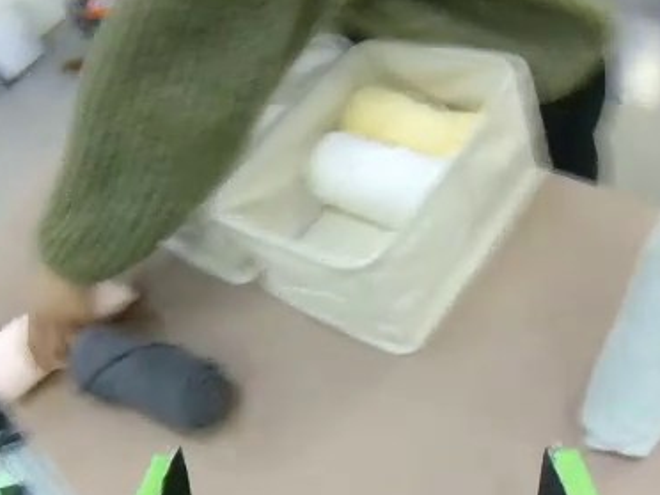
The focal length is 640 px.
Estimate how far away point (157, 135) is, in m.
0.525
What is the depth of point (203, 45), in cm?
49.9
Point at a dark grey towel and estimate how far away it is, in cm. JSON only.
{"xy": [158, 380], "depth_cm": 60.9}
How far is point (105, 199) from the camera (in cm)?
55.5
